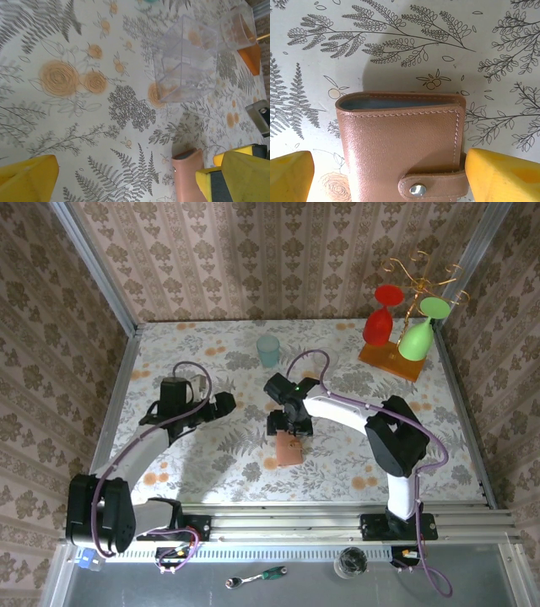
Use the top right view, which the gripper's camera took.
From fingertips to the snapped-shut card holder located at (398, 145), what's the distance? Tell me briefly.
Measured from the fingertips, the snapped-shut card holder located at (398, 145) is 0.6 inches away.
